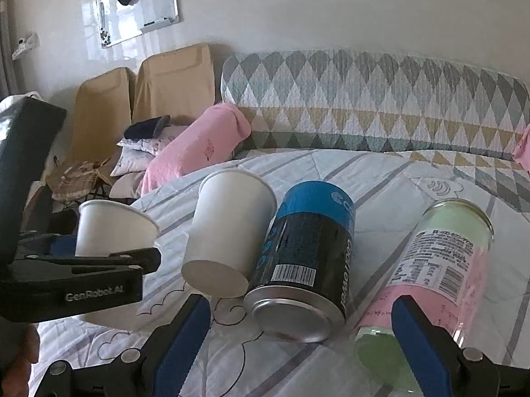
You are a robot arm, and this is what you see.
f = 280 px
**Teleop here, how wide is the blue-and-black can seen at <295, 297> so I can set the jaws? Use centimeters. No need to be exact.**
6cm.

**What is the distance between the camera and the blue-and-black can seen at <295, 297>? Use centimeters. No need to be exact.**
15cm.

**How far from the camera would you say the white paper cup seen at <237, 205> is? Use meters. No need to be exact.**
0.21m.

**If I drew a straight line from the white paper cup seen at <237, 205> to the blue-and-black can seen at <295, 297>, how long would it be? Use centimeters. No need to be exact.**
9cm.

